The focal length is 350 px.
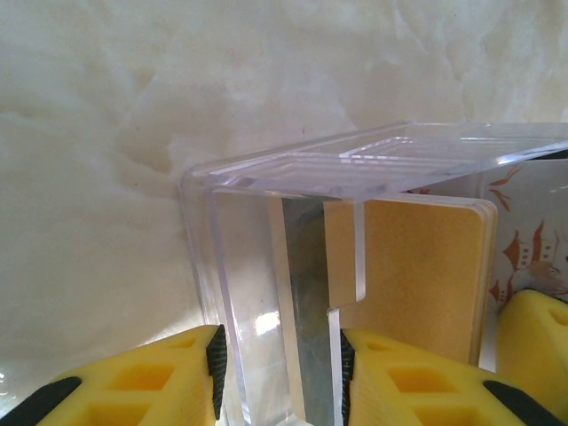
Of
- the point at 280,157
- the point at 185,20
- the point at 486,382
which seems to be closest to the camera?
the point at 486,382

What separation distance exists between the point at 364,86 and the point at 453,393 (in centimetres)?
9.7

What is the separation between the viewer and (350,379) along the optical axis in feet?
0.257

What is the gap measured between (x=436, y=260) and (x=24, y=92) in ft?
0.306

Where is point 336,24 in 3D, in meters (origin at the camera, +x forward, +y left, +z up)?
(0.108, -0.018, 0.060)

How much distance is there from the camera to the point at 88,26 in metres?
0.072

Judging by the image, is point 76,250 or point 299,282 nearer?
point 76,250

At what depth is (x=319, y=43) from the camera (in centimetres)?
10.6

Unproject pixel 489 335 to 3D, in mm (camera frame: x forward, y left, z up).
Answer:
(95, -58, -33)

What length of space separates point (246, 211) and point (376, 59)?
0.232ft

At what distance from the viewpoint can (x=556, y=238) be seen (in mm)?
84

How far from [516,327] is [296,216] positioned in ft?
0.199

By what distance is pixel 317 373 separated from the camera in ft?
0.372

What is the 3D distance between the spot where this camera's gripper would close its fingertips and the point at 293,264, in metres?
0.024

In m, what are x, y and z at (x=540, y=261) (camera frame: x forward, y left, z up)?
(0.086, -0.066, -0.011)

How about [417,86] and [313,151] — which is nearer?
[313,151]

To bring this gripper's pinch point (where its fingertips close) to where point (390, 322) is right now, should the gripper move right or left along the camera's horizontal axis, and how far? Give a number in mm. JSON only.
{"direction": "right", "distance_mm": 29}

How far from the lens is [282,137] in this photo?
106mm

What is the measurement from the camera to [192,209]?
0.095m

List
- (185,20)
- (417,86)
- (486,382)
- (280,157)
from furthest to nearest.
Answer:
1. (417,86)
2. (280,157)
3. (185,20)
4. (486,382)

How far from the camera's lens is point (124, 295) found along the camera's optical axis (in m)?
0.090

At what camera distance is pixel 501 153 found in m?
0.090

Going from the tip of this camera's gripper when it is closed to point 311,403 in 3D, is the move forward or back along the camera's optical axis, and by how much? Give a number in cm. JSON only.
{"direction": "forward", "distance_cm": 2.6}

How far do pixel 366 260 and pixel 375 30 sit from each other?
0.080 m

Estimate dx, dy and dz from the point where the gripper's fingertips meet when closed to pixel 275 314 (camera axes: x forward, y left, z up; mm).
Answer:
(28, 2, 0)

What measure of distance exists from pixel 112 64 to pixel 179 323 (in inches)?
2.74
